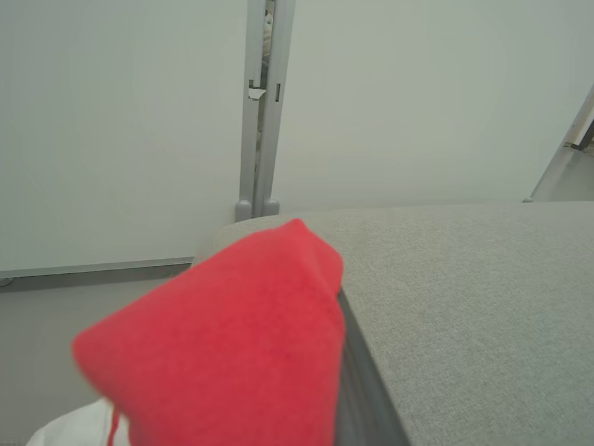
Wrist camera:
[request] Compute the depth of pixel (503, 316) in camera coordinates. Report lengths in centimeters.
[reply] 31.4 cm.
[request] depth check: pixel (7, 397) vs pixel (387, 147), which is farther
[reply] Pixel (387, 147).
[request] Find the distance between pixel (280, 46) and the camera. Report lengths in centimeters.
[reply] 60.1 cm.
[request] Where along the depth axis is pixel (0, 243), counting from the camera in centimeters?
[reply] 61.6 cm.
